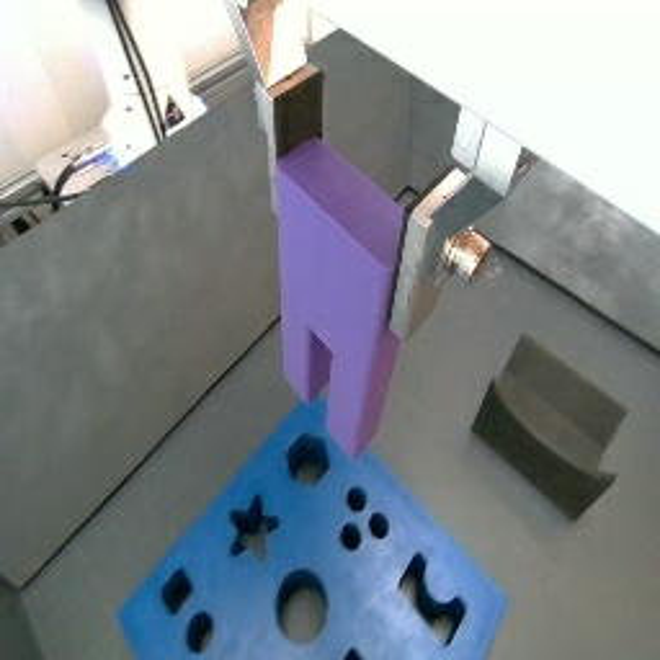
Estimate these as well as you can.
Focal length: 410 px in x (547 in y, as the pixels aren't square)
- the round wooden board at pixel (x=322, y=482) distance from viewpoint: can't see any round wooden board
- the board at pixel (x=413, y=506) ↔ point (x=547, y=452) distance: 5.5 in
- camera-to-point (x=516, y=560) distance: 15.3 in
